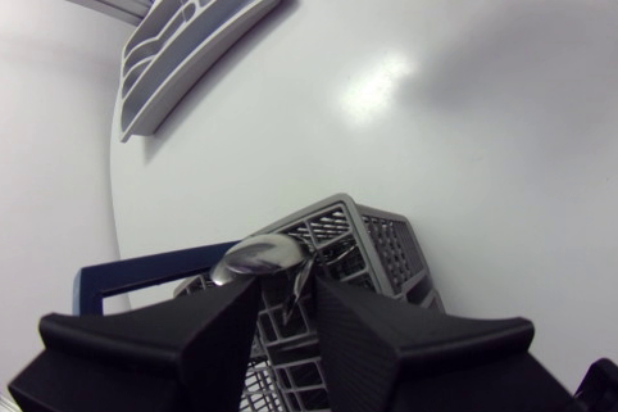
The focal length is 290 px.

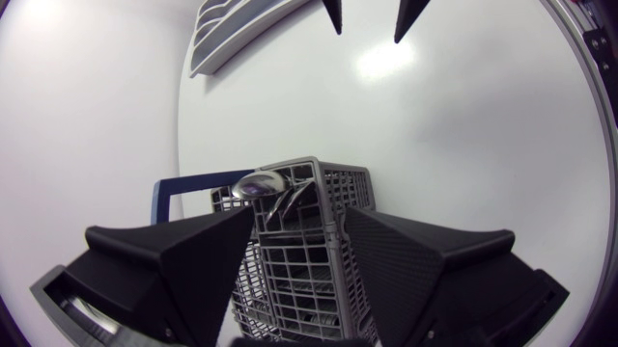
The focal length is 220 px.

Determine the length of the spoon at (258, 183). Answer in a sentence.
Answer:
At full length, the spoon at (258, 183) measures close to 1.6in.
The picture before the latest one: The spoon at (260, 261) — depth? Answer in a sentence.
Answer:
From where the picture was taken, the spoon at (260, 261) is about 4.3in away.
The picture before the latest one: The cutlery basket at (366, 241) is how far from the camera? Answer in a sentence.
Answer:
The distance between the lens and the cutlery basket at (366, 241) is 4.5in.
